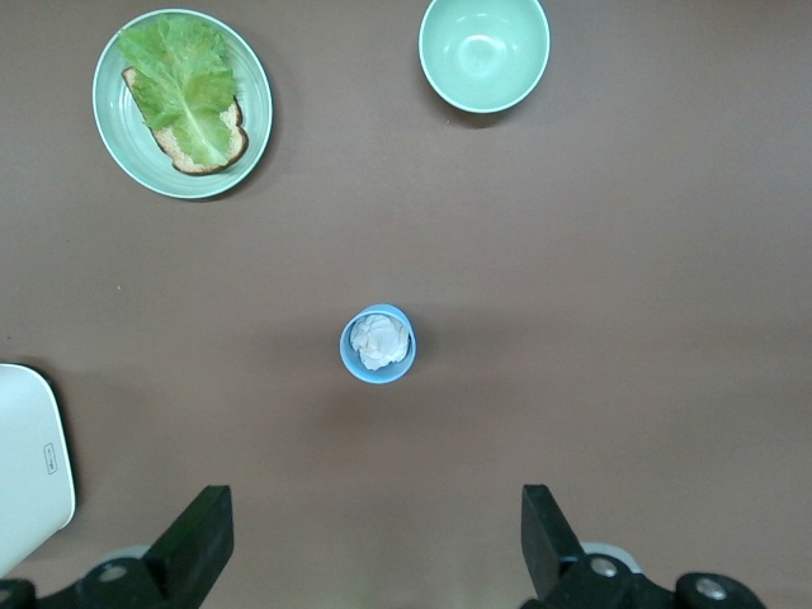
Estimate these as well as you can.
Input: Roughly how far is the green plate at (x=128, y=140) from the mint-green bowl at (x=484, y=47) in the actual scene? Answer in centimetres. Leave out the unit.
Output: 41.7
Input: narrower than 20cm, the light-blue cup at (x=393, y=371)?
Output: Yes.
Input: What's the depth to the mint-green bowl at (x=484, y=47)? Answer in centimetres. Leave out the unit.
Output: 53.7
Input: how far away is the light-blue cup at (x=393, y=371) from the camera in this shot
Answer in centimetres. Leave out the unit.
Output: 54.5
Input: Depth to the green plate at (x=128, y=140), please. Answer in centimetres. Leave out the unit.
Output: 56.2
